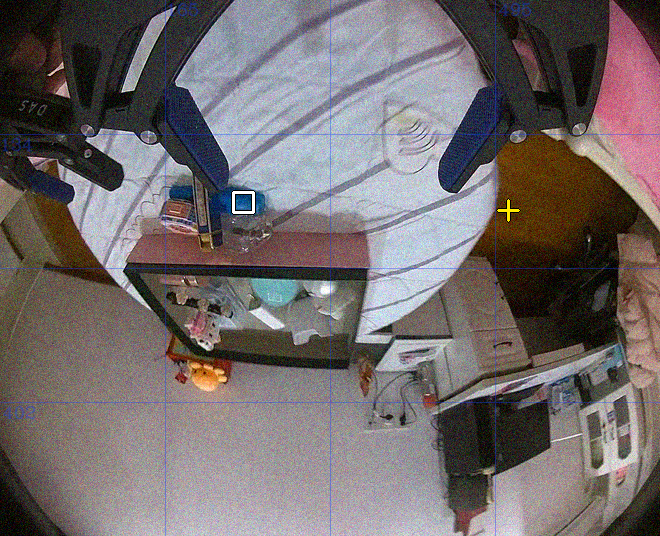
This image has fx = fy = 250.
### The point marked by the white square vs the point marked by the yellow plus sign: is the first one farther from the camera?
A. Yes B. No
B

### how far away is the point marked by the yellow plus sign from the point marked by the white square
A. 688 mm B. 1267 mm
B

